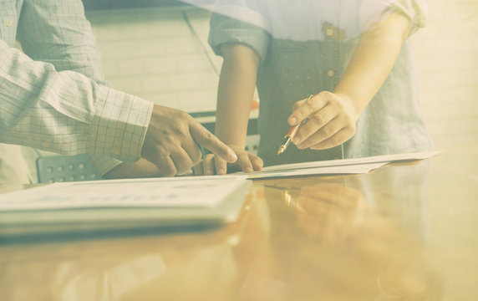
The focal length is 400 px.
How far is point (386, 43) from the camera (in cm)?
75.6
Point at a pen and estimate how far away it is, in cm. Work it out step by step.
Location: (291, 135)
Opposite edges: (278, 155), (312, 95)
Apparent size = sqrt((312 - 278)^2 + (155 - 95)^2) = 69 px
Actual size ≈ 10.5 cm
Depth = focal length * actual size / apparent size = 400 * 10.5 / 69 = 60.9 cm
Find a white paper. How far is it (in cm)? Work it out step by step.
Location: (354, 160)
Opposite edges: (262, 169), (439, 152)
Apparent size = sqrt((439 - 262)^2 + (169 - 152)^2) = 178 px
Actual size ≈ 25.4 cm
Depth = focal length * actual size / apparent size = 400 * 25.4 / 178 = 57.1 cm
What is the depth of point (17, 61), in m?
0.54
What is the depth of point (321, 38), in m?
0.89
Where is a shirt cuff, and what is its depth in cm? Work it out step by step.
Location: (119, 124)
Opposite edges: (114, 157), (123, 92)
Apparent size = sqrt((123 - 114)^2 + (157 - 92)^2) = 66 px
Actual size ≈ 9.2 cm
Depth = focal length * actual size / apparent size = 400 * 9.2 / 66 = 55.8 cm
